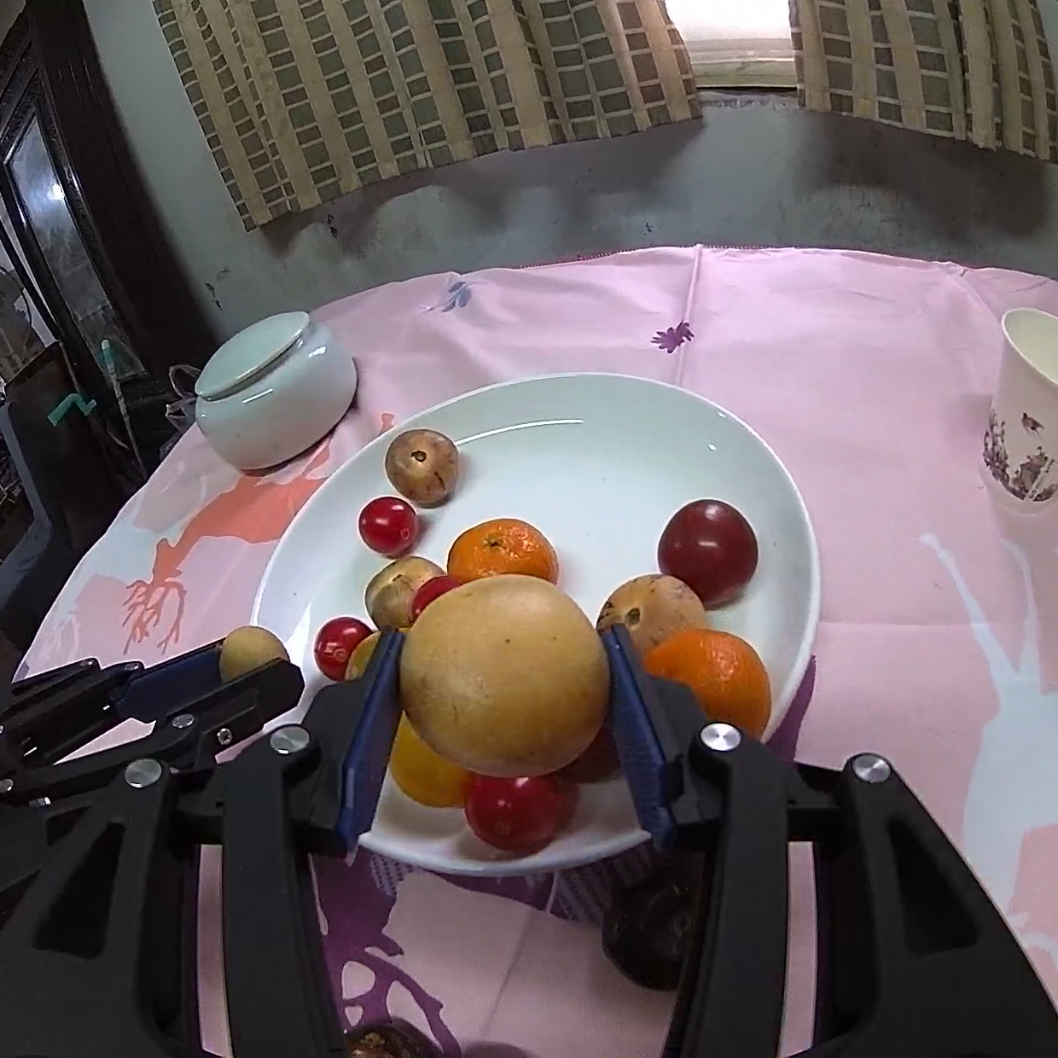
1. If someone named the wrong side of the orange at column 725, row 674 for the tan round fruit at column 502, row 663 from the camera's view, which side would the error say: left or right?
right
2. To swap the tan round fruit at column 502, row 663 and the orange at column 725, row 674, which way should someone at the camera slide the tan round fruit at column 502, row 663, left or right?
right
